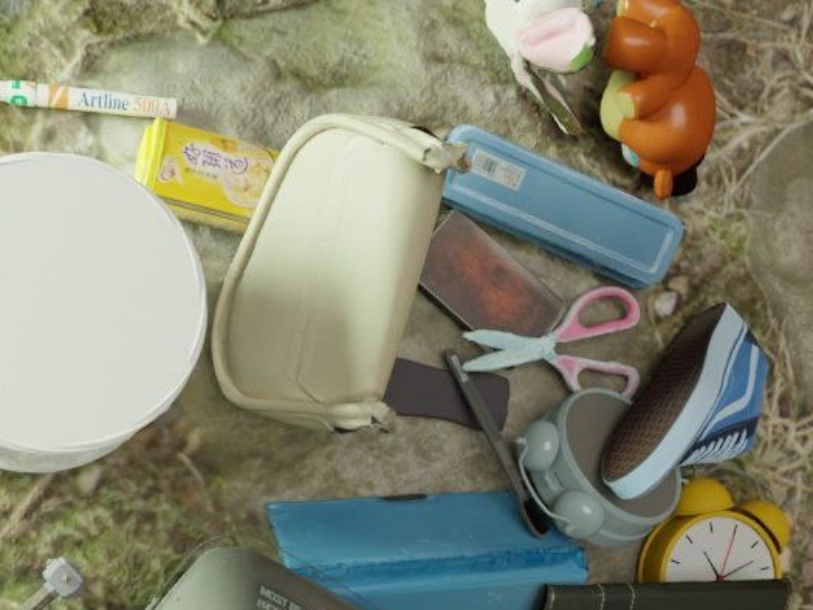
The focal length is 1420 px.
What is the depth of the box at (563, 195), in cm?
114.0
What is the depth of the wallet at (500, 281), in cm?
112.4
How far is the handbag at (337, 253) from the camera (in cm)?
98.9
